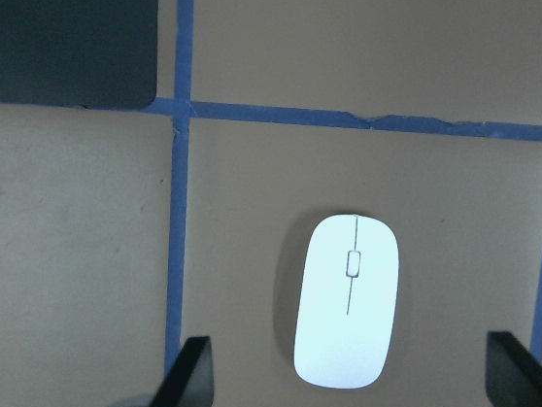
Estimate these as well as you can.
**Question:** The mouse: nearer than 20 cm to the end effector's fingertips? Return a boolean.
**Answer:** true

